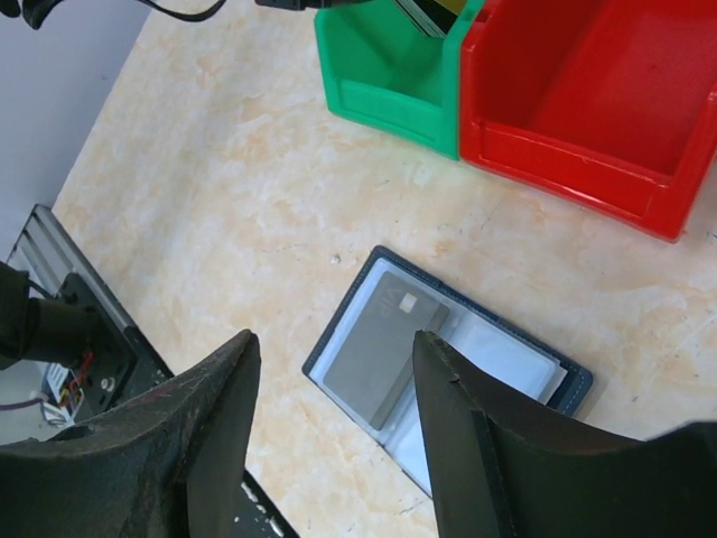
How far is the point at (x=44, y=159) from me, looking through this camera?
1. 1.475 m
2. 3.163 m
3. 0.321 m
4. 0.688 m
4.
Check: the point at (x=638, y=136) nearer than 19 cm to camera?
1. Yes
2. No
2.
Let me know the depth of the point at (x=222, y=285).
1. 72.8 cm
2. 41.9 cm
2.
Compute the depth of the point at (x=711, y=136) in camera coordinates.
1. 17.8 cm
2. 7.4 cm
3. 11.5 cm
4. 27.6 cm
1.
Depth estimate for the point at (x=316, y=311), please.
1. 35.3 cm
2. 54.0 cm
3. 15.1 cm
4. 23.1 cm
1.
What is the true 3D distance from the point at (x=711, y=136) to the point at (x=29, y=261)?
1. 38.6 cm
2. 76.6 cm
2.
